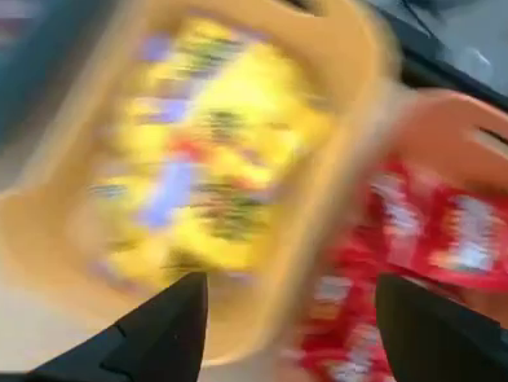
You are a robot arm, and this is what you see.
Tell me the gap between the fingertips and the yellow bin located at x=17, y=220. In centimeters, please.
16.0

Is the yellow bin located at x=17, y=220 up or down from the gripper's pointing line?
down

